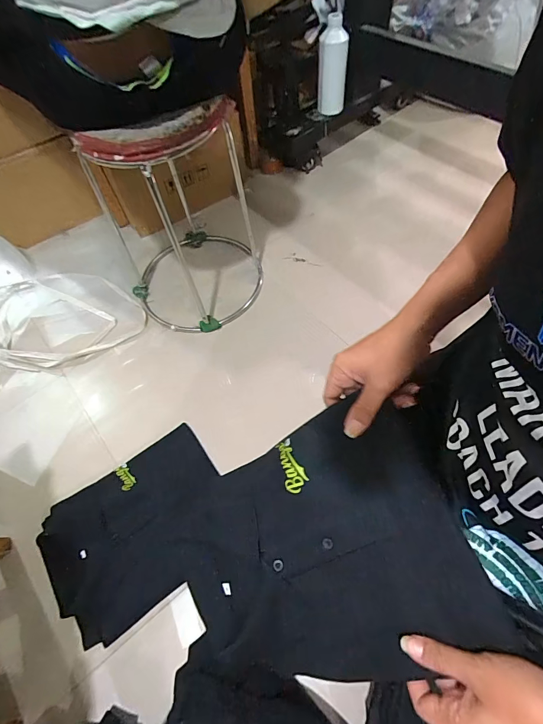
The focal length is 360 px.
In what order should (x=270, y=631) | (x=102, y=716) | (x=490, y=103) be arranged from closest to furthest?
1. (x=270, y=631)
2. (x=102, y=716)
3. (x=490, y=103)

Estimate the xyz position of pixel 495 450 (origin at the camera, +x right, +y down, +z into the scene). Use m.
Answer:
(0.193, 0.076, 0.307)

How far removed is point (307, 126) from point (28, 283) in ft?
3.177

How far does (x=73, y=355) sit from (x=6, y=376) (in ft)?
0.550

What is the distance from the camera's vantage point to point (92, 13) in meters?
0.395

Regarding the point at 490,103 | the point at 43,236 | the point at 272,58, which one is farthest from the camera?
the point at 490,103

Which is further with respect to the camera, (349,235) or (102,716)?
(349,235)

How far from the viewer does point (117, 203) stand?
1.032 metres

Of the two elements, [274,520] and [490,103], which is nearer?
[274,520]

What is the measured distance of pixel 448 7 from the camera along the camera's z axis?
3.997 ft

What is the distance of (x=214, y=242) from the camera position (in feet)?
3.598

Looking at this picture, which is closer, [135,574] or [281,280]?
[135,574]

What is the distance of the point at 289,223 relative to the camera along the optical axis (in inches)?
44.93

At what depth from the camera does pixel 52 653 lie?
645mm

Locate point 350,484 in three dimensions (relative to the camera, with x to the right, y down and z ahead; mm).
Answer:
(90, 139, 405)

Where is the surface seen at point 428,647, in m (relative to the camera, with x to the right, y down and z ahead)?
(0.149, 0.270, 0.337)

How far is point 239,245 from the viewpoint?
3.616 feet

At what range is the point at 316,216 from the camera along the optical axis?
1179mm

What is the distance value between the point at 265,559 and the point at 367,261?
84.7 cm

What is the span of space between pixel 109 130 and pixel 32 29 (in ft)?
0.429

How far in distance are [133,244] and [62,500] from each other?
0.727m

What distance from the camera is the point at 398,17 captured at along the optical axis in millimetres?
1320

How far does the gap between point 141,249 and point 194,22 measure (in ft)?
2.289
